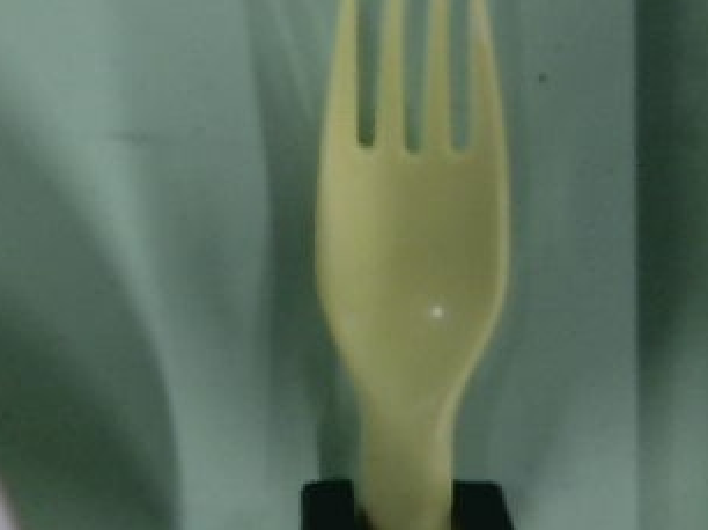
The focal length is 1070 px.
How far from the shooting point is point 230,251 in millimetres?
149

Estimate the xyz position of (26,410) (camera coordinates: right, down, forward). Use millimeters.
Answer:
(-46, 21, 153)

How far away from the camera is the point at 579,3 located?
0.145 meters

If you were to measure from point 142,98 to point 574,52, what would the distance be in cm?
6.0

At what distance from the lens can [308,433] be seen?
6.29 inches

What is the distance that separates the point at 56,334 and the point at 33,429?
0.049 feet

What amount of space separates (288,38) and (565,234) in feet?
0.161

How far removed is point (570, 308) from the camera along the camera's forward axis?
15.9 centimetres

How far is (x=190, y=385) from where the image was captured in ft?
0.507

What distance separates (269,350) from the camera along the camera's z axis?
0.508 ft

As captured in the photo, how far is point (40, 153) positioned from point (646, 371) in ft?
0.308

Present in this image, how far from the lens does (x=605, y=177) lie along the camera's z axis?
15.4cm

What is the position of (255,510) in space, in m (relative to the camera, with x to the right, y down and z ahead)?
(-0.015, 0.036, 0.162)

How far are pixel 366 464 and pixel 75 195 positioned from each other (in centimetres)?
5.5

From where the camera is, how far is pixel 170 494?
159 millimetres

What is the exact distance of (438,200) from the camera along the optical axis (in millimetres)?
148

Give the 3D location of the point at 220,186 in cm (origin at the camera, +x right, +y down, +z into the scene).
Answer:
(-1.8, -1.1, 14.6)

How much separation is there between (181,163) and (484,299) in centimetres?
4.6
